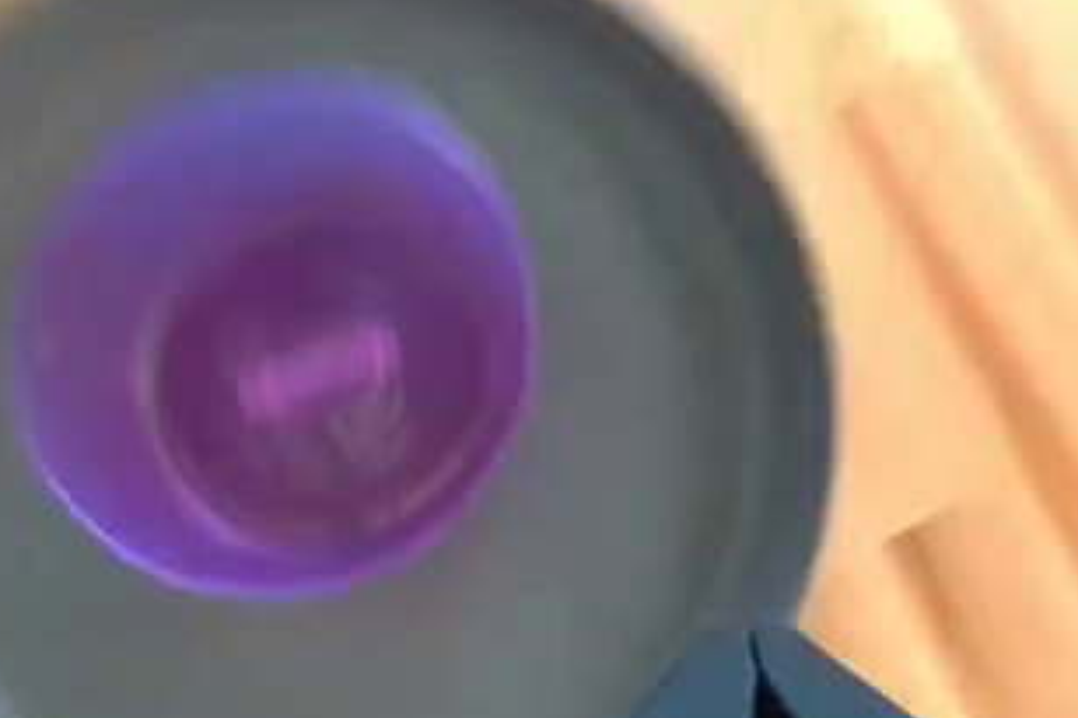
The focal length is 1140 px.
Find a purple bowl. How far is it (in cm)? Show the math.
Pixel: (274, 313)
Opposite edges: (273, 75), (273, 597)
Apparent span = 597 - 75 = 522 px
Actual span ≈ 14.1 cm
Depth = focal length × actual span / apparent span = 1140 × 14.1 / 522 = 30.8 cm
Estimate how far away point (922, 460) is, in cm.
30.5
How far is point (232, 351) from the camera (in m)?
0.304
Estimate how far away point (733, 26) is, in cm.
31.7
